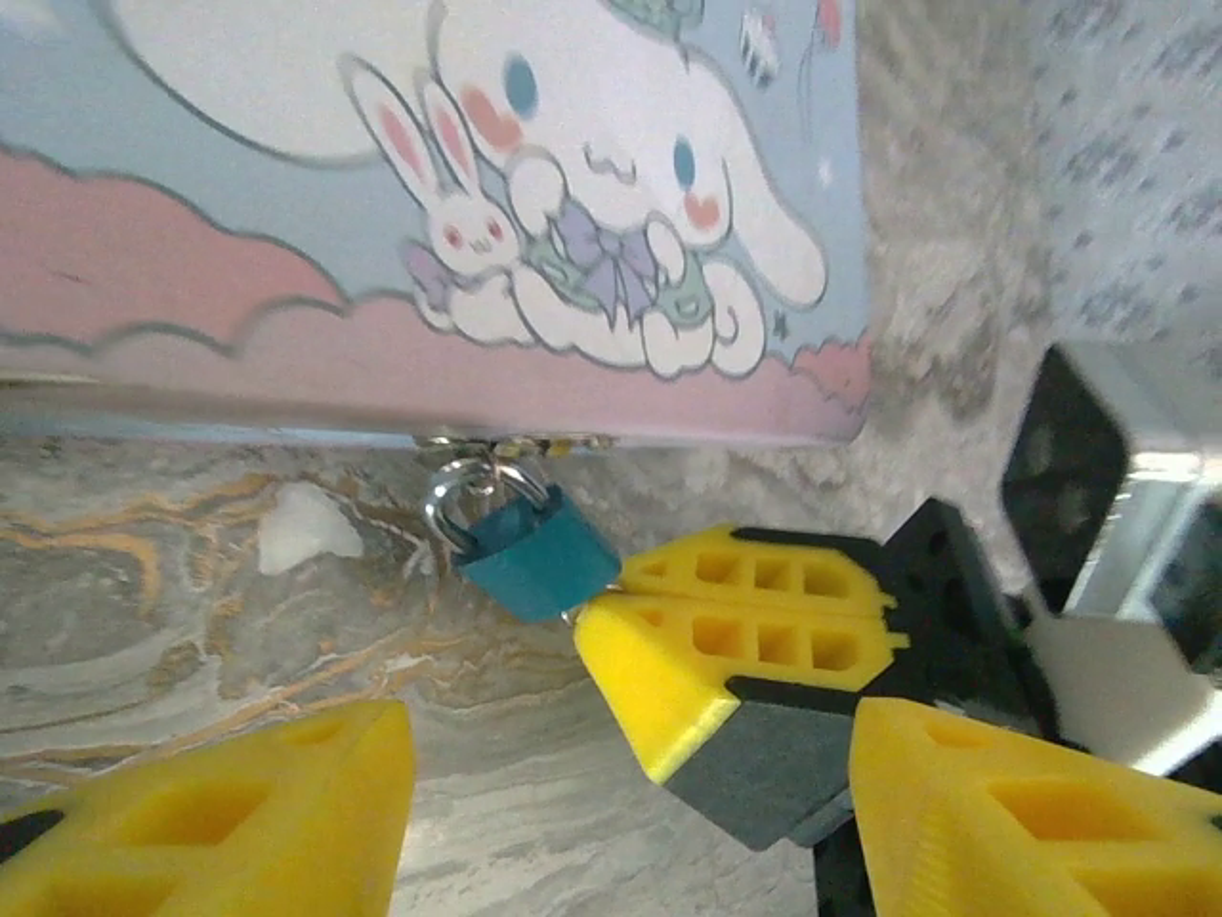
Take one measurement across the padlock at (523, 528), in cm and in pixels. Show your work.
Real size ~ 2.4 cm
Edges: (468, 576), (564, 494)
Size in the image = sqrt((564 - 468)**2 + (576 - 494)**2) = 126 px
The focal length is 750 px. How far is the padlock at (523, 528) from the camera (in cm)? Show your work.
Distance = focal length * real size / size in the image = 750 * 2.4 / 126 = 14.3 cm
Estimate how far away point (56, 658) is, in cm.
12.1
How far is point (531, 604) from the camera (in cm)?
14.8
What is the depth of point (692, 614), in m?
0.158
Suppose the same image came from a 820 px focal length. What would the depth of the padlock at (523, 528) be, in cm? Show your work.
Distance = focal length * real size / size in the image = 820 * 2.4 / 126 = 15.6 cm
